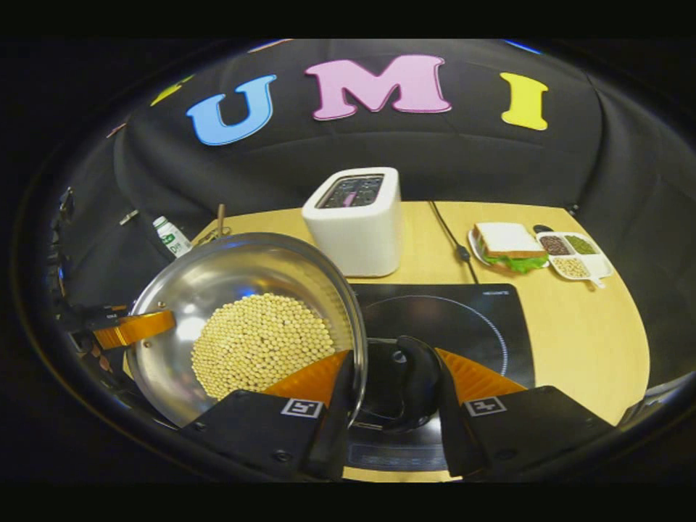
Out of the white toaster at (356, 217) and the point at (222, 349), the one further from the camera is the white toaster at (356, 217).
From the steel pot at (215, 290) to the point at (220, 243) it is 62mm.
The steel pot at (215, 290) is at a depth of 222mm.
Measured from the camera, the point at (248, 367) is 165mm away.
Of the point at (226, 251) and the point at (269, 365), the one with the larger depth is the point at (226, 251).
From the point at (269, 365) to the white toaster at (356, 217) it is 203mm.
